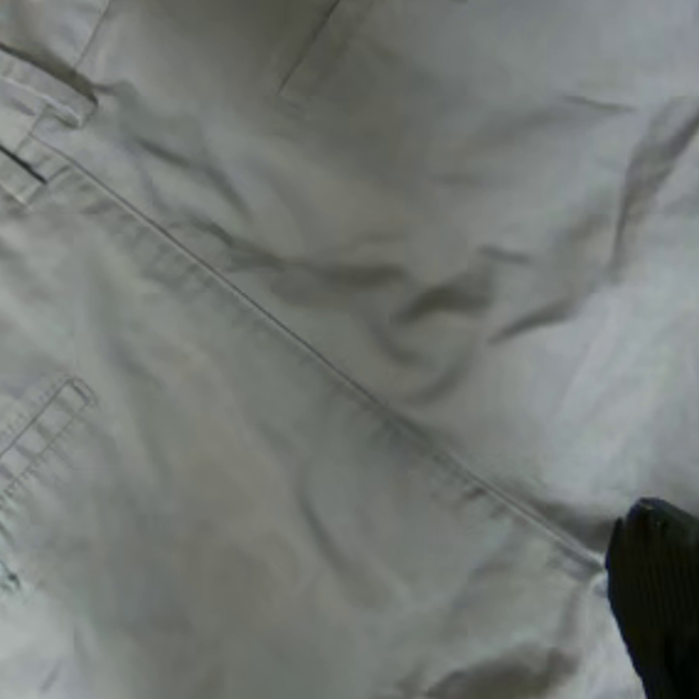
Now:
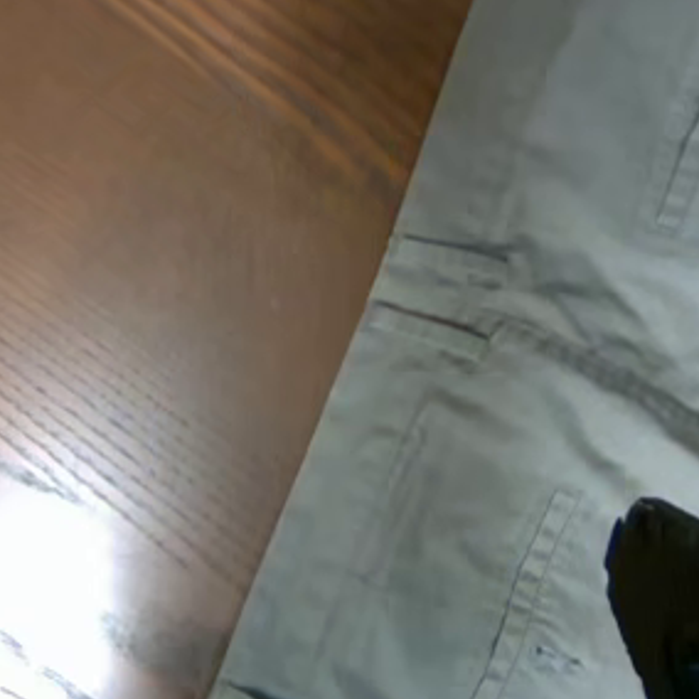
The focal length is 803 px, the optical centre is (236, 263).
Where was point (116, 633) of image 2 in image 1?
out of view
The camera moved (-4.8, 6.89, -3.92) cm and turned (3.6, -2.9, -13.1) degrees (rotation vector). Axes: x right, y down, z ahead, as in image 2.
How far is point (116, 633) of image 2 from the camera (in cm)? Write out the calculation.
Same point in image 1: out of view, so can't triangulate
Depth ≈ 34.5 cm
